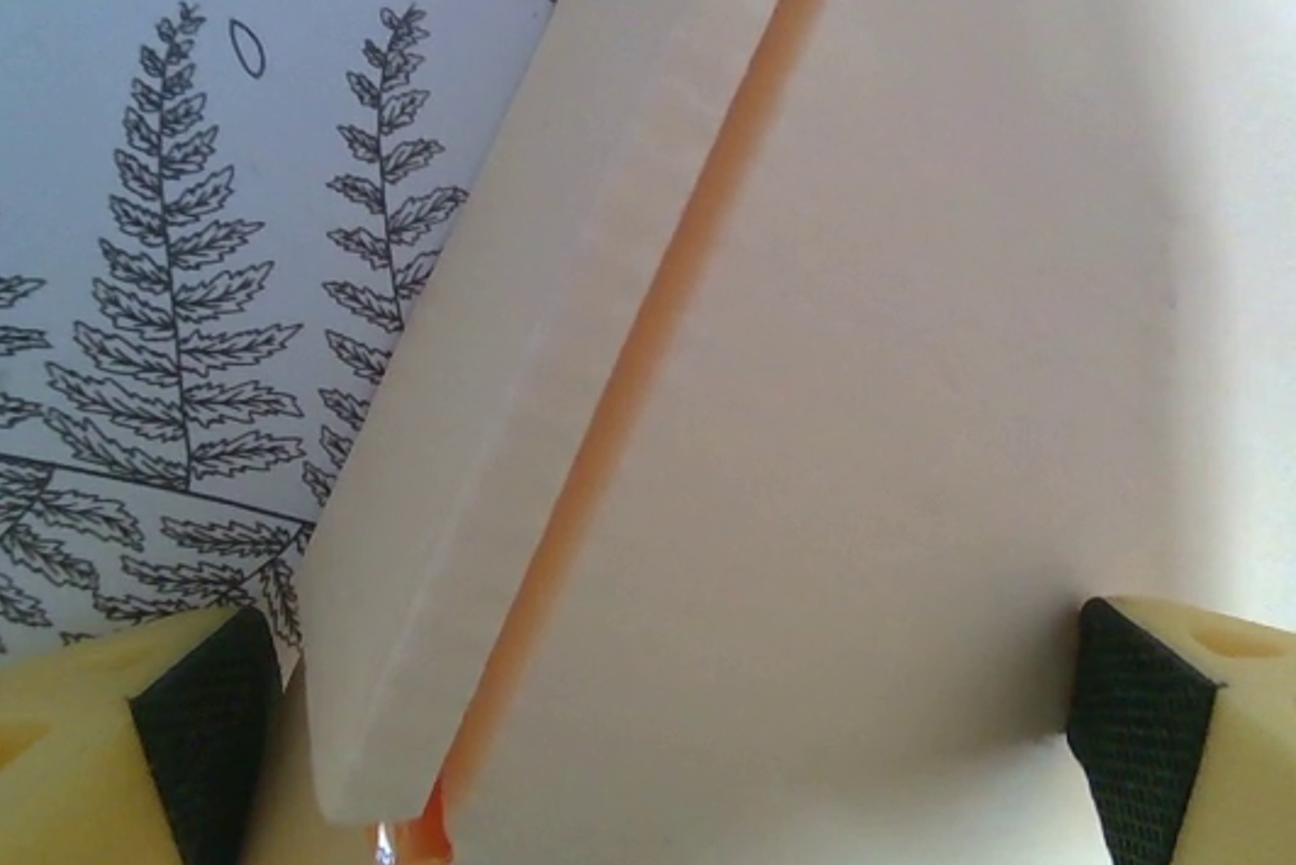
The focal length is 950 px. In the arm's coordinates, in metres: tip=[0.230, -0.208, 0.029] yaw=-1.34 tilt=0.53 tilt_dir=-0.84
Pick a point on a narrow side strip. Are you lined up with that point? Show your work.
Narrow side strip: at (566, 349)
Spot straight below the gripper: (664, 648)
Gap right in the image ≈ -0.015 m
Gap up in the image ≈ 0.035 m
Image right, in the arm's axes = (cos(yaw), sin(yaw)) = (cos(-1.34), sin(-1.34)) = (0.229, -0.973)
Image up, in the arm's axes = (-sin(yaw), cos(yaw)) = (0.973, 0.229)
Move = gap right × image right + gap up × image up = -0.015 × (0.229, -0.973) + 0.035 × (0.973, 0.229) = (0.031, 0.023) m
Target = tip + move = (0.230, -0.208) + (0.031, 0.023) = (0.261, -0.185) m
Distance to move = √(0.031² + 0.023²) = 0.039 m
Lined up (within 0.02 m)? 0.039 ≥ 0.02, so no
